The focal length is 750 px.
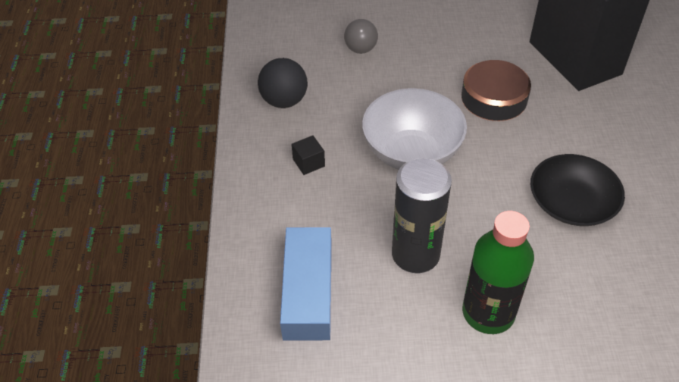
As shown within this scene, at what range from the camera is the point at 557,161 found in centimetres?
88.7

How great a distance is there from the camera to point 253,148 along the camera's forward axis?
3.064 ft

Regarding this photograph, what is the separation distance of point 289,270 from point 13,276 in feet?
3.740

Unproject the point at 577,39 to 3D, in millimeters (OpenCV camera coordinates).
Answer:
(299, -191, 951)

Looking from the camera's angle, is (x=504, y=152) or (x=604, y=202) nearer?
(x=604, y=202)

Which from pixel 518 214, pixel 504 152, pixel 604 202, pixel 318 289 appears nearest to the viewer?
pixel 518 214

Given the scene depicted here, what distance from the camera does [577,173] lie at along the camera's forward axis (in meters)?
0.889

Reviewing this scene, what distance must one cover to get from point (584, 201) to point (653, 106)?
0.656 feet

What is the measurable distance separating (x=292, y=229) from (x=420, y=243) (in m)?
0.140

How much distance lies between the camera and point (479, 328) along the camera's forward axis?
76.4 cm

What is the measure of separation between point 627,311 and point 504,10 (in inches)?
19.86

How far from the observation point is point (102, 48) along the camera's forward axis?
2.180 metres

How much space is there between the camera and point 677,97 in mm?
979

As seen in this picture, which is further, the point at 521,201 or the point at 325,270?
the point at 521,201

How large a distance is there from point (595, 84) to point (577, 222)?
0.241m

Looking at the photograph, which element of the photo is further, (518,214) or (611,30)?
(611,30)

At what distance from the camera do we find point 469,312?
760 millimetres

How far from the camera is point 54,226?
1.774 meters

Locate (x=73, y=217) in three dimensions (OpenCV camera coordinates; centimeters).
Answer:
(-63.2, 6.2, 179.0)

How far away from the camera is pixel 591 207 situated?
0.862 m

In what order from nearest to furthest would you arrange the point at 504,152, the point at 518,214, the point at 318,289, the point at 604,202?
the point at 518,214 → the point at 318,289 → the point at 604,202 → the point at 504,152

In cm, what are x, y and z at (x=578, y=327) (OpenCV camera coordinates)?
(24.4, 13.9, 77.0)

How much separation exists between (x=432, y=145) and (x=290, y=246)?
240mm
